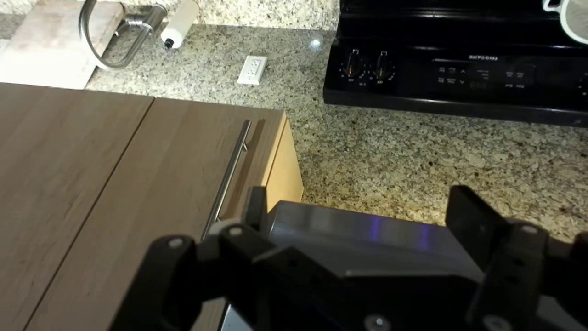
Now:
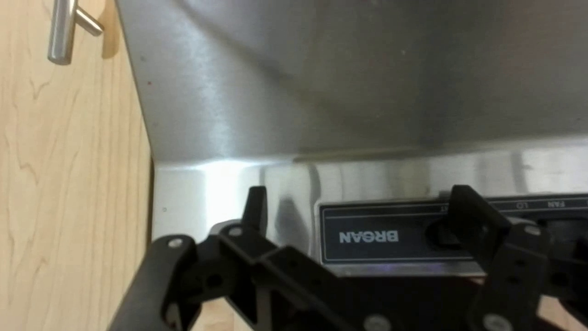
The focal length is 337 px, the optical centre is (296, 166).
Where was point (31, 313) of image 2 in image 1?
out of view
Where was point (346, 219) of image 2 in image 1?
out of view
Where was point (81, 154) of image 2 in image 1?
hidden
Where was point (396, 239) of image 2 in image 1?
out of view
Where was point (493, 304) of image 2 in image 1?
on the gripper
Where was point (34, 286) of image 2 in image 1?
out of view
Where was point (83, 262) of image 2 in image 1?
out of view
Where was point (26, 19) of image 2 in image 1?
[188, 204]
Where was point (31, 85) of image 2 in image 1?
hidden
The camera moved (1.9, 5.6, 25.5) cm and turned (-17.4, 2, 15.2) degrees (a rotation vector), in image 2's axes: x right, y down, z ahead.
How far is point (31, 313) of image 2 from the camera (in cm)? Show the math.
Same point in image 1: out of view, so can't triangulate
Estimated depth ≈ 20.0 cm
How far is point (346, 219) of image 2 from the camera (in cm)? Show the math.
Same point in image 1: out of view, so can't triangulate
Estimated depth ≈ 17.6 cm
